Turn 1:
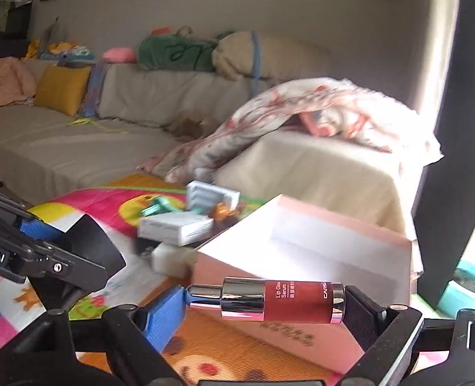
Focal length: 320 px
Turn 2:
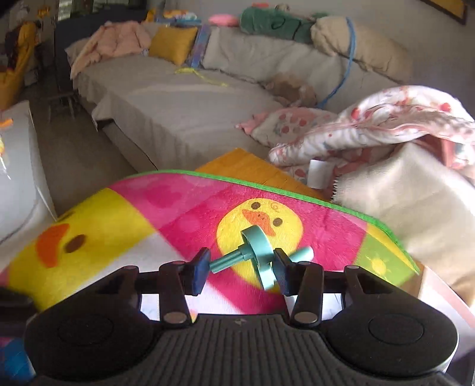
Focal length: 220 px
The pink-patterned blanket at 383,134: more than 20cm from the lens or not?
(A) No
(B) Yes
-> (B) Yes
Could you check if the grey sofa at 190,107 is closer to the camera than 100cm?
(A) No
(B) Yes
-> (B) Yes
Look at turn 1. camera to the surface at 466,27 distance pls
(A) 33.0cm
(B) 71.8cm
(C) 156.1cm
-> (B) 71.8cm
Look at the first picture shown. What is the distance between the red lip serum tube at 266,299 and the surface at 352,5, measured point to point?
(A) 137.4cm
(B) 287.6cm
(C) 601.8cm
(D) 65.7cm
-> (A) 137.4cm
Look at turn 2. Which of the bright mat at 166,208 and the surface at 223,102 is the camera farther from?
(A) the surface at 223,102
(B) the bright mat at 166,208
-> (A) the surface at 223,102
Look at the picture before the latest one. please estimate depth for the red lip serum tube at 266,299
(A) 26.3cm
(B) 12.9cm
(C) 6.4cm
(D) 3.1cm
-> (B) 12.9cm
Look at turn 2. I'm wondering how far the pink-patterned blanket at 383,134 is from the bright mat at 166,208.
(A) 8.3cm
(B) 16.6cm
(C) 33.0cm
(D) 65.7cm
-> (C) 33.0cm
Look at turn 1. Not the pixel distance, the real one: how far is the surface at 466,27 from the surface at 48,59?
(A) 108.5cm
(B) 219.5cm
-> (B) 219.5cm
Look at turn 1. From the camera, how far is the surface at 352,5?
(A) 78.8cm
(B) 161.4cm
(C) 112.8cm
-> (C) 112.8cm
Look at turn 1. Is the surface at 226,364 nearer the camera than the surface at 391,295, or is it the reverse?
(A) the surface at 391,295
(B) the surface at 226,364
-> (B) the surface at 226,364
